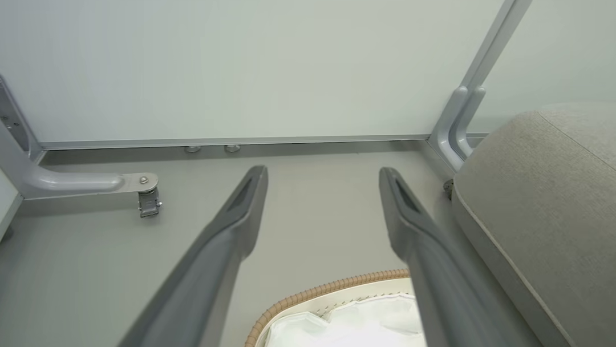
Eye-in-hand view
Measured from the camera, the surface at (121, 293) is 45.2 centimetres away.
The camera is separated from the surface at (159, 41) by 45.9 centimetres.
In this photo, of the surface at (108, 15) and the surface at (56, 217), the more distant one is the surface at (56, 217).
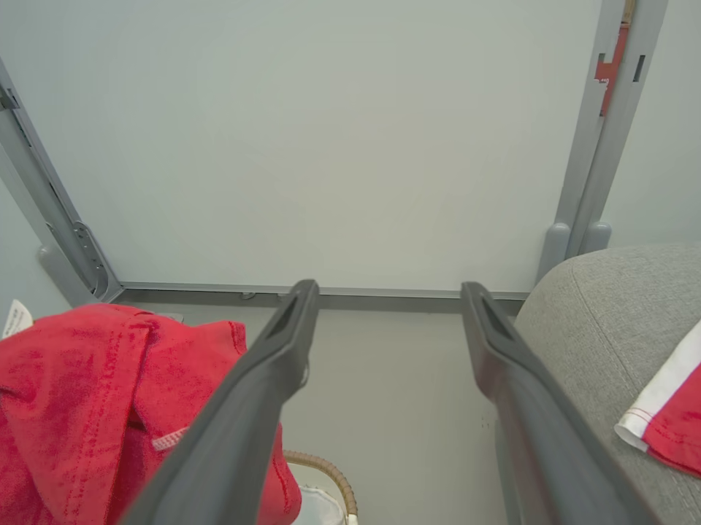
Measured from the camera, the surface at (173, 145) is 65.2 centimetres away.
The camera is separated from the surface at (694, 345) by 22.5 centimetres.
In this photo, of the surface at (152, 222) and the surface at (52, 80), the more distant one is the surface at (152, 222).
